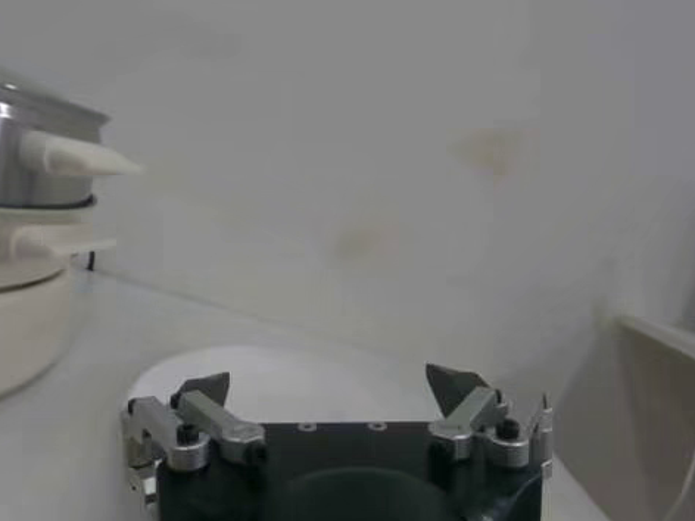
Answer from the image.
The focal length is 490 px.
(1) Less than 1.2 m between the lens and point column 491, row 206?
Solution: Yes.
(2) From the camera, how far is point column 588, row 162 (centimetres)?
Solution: About 68.6 cm from the camera.
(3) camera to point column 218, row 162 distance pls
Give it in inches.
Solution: Roughly 26.0 in from the viewpoint.
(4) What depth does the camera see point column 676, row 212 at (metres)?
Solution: It's 0.705 m away.
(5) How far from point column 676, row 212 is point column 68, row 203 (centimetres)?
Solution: I'd say 75.4 cm.
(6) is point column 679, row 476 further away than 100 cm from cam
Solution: No.
